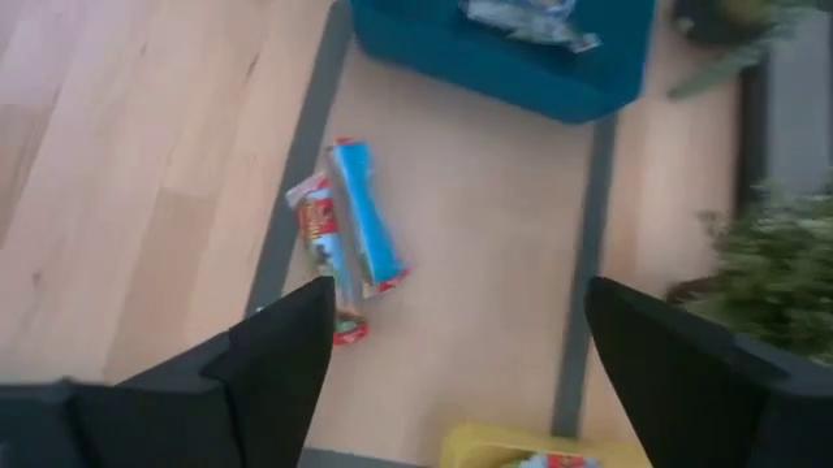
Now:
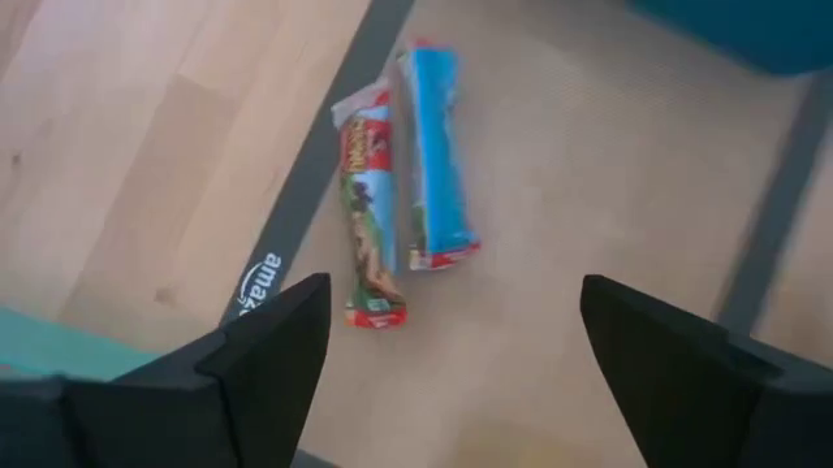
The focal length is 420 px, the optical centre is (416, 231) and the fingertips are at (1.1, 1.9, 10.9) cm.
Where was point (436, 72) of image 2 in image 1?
[357, 158]
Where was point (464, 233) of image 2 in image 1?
[396, 265]
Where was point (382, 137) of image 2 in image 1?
[328, 210]
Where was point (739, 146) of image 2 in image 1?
[561, 172]
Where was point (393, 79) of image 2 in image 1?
[328, 167]
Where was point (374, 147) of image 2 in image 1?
[324, 218]
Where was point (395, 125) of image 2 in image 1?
[335, 199]
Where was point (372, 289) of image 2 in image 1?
[342, 315]
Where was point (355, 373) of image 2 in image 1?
[339, 380]
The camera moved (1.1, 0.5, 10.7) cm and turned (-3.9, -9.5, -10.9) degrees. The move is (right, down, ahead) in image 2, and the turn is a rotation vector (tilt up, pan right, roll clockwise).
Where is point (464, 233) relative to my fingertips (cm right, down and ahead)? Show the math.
In image 1: (396, 265)
Lens distortion: small
With the camera's turn undone = (396, 265) rotated by (3.9, 9.5, 10.9) degrees = (462, 239)
Disparity in y = 239 - 233 = 6 px, too small to triangulate
Estimated depth ~ 23.2 cm
Right of the camera = (x - centre x) * depth / focal length = (464 - 416) * 23.2 / 420 = 2.7 cm
Down from the camera = (y - centre y) * depth / focal length = (233 - 231) * 23.2 / 420 = 0.1 cm
From the fingertips = (right, down, depth) - fingertips = (2.7, 0.1, 23.2) - (1.1, 1.9, 10.9) = (1.6, -1.8, 12.3) cm
Between the fingers? no
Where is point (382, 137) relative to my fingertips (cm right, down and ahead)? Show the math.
In image 1: (328, 210)
Lens distortion: small
With the camera's turn undone = (328, 210) rotated by (3.9, 9.5, 10.9) degrees = (406, 172)
Disparity in y = 172 - 137 = 35 px
Pixels from centre = 172 - 231 = -59 px
Depth = (focal length * move down - pixels from centre * move ahead) / disparity = (420 * 0.5 - (-59) * 10.7) / 35 = (210 - (-631.3)) / 35 = 841.3 / 35 = 24.0 cm
Right of the camera = (x - centre x) * depth / focal length = (382 - 416) * 24.0 / 420 = -1.9 cm
Down from the camera = (y - centre y) * depth / focal length = (137 - 231) * 24.0 / 420 = -5.4 cm
From the fingertips = (right, down, depth) - fingertips = (-1.9, -5.4, 24.0) - (1.1, 1.9, 10.9) = (-3.0, -7.3, 13.1) cm
Between the fingers? no
